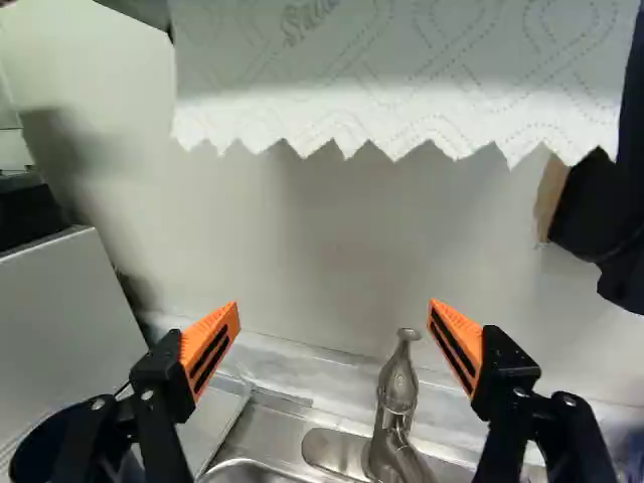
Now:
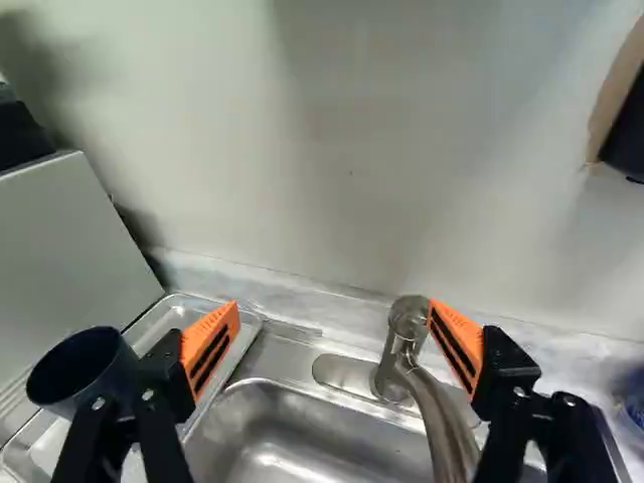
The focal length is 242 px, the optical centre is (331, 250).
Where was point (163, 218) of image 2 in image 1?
[160, 284]
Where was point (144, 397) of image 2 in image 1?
on the gripper
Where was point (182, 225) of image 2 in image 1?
[178, 291]
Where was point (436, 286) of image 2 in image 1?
[424, 351]
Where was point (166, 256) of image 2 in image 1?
[159, 320]
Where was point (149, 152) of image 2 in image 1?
[156, 226]
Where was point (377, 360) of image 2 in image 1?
[370, 435]
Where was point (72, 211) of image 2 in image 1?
[75, 282]
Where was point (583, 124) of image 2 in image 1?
[530, 212]
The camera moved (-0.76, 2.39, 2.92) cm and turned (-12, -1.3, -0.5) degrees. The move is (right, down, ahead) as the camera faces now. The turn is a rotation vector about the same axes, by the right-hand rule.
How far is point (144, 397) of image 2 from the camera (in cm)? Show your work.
In image 1: it moves with the camera, so can't triangulate
Estimated depth ≈ 10.0 cm
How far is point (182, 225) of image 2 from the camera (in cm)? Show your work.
In image 1: (178, 291)
Lens distortion: small
Without the rotation = (178, 291) rotated by (12, 1.3, 0.5) degrees = (187, 238)
Shift in y = 238 - 225 = 13 px
Pixels from centre = 238 - 250 = -12 px
Depth = (focal length × move down - pixels from centre × move ahead) / shift = (242 × 2.39 - (-12) × 2.92) / 13 = (578.38 - (-35.04)) / 13 = 613.42 / 13 = 47.2 cm
